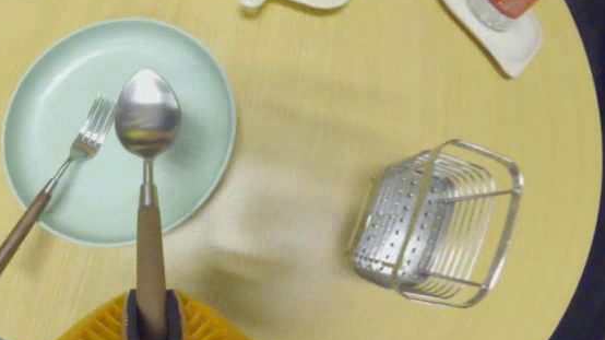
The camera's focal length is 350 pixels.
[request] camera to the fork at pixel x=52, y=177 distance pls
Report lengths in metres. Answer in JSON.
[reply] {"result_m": 0.226}
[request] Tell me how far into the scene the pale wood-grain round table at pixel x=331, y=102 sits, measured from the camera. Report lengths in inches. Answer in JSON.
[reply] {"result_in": 11.7}
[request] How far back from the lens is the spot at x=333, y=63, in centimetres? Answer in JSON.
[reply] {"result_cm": 30.5}
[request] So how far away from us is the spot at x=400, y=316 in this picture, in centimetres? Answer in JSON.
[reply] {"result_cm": 27.2}
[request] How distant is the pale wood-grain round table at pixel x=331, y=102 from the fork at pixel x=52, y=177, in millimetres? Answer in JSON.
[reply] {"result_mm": 242}
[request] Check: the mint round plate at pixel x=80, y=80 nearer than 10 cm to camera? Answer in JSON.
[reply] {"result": false}
